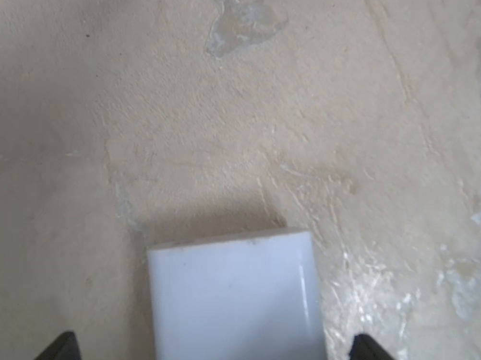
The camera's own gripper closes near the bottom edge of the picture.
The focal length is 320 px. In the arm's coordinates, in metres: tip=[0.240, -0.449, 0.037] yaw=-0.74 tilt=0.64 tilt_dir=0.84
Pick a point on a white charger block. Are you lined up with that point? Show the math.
White charger block: at (239, 329)
Where the gripper would land if lowered straight down: (219, 350)
Offset right in the image ≈ 0.006 m
Offset up in the image ≈ 0.007 m
Image right, in the arm's axes = (cos(yaw), sin(yaw)) = (cos(-0.74), sin(-0.74)) = (0.738, -0.674)
Image up, in the arm's axes = (-sin(yaw), cos(yaw)) = (0.674, 0.738)
Move = offset right × image right + offset up × image up = 0.006 × (0.738, -0.674) + 0.007 × (0.674, 0.738) = (0.009, 0.001) m
New position = tip + move = (0.240, -0.449) + (0.009, 0.001) = (0.249, -0.448) m
Distance to move = √(0.009² + 0.001²) = 0.009 m
Lined up (within 0.02 m)? 0.009 < 0.02, so yes
